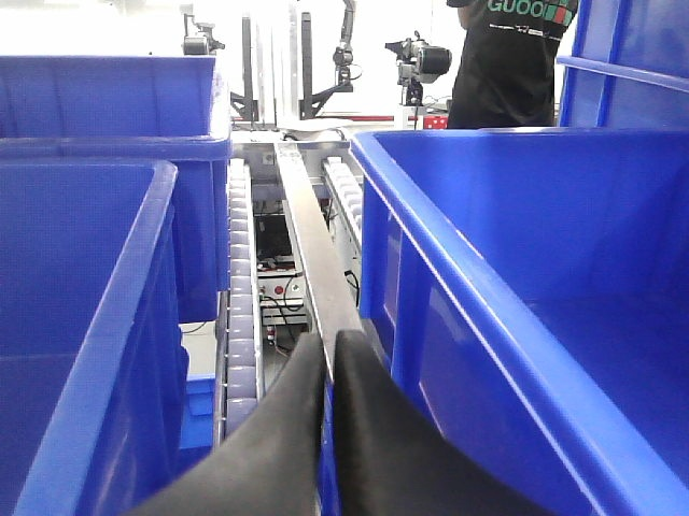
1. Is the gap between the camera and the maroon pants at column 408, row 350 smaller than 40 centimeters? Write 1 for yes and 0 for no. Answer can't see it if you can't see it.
can't see it
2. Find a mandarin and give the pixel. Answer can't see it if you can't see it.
can't see it
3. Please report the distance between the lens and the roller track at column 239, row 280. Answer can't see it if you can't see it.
Approx. 57.5 centimeters
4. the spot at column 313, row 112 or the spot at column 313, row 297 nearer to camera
The spot at column 313, row 297
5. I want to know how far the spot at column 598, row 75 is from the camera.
Approx. 84.8 centimeters
